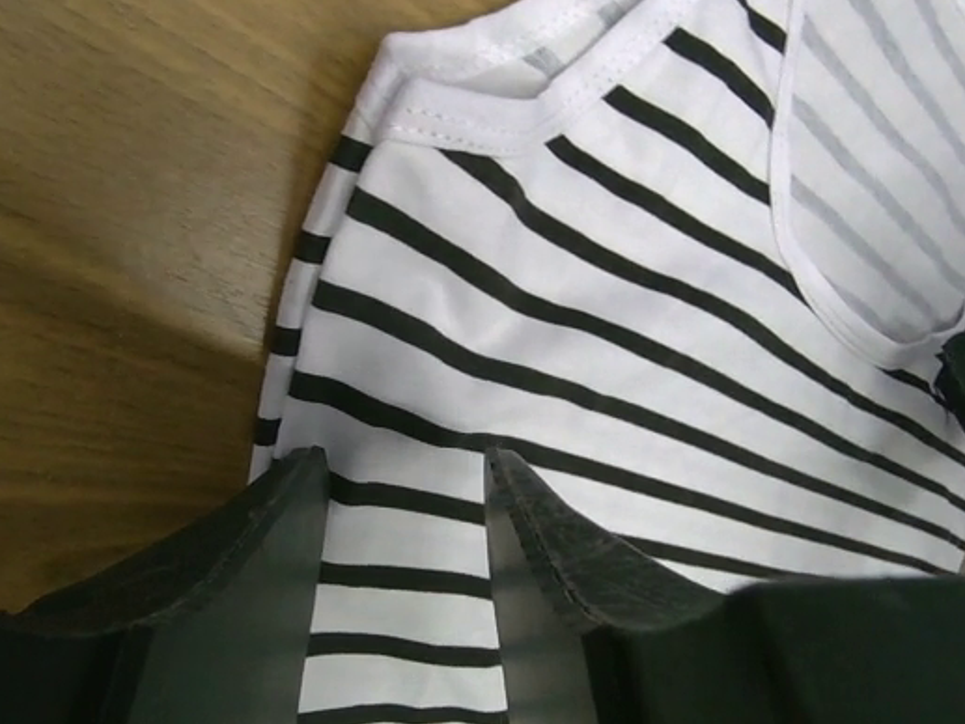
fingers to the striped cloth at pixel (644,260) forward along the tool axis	2.6 inches
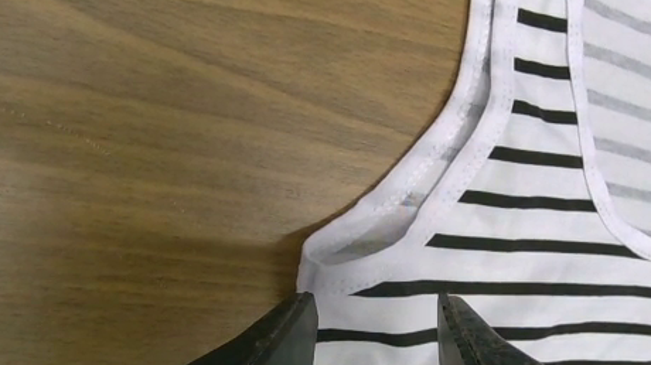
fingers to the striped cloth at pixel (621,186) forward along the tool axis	3.8 inches
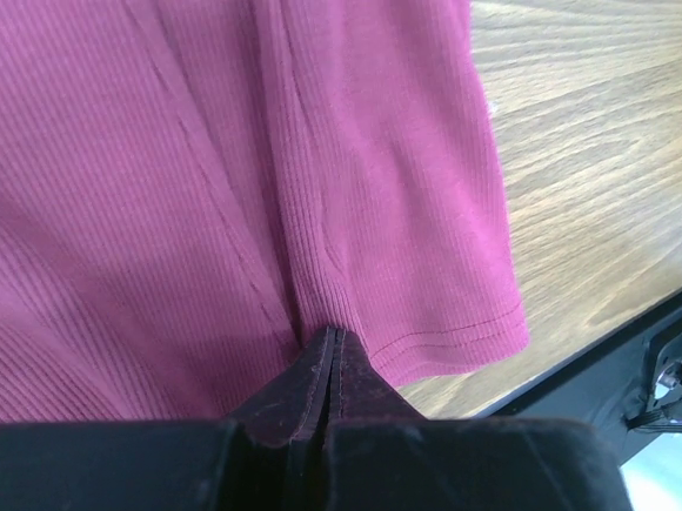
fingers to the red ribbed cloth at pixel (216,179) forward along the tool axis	0.6 inches
